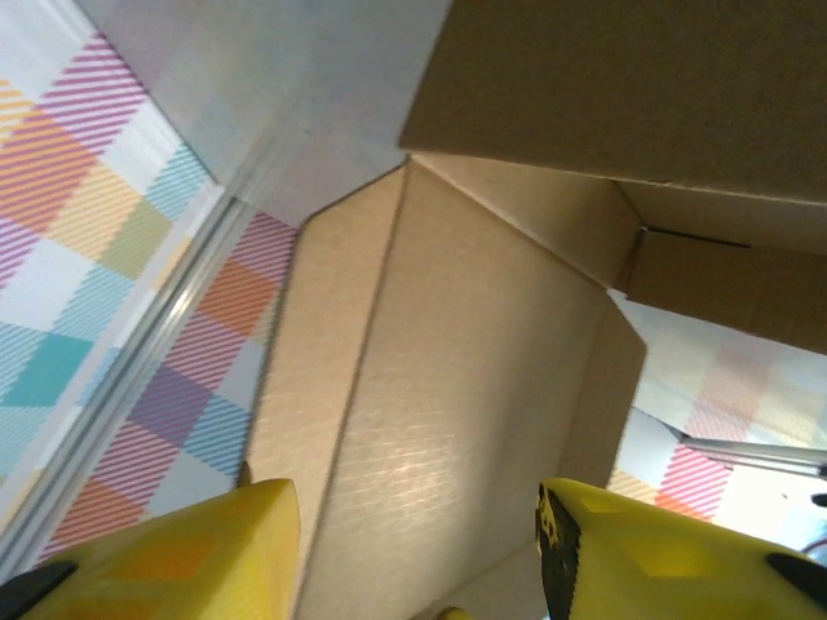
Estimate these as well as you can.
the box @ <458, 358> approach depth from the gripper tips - 0.070m
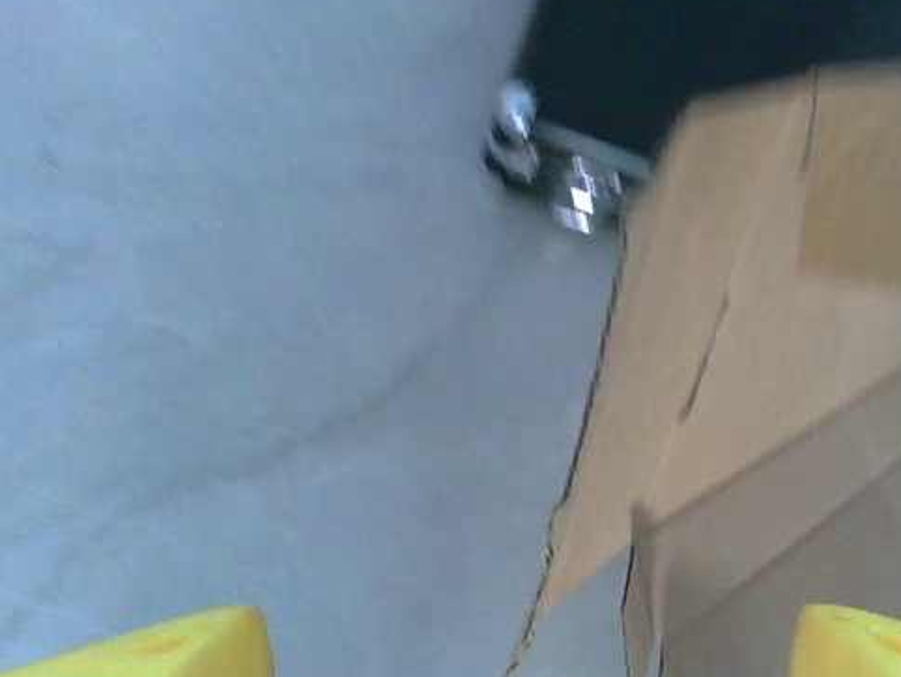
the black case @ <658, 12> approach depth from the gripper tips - 0.333m
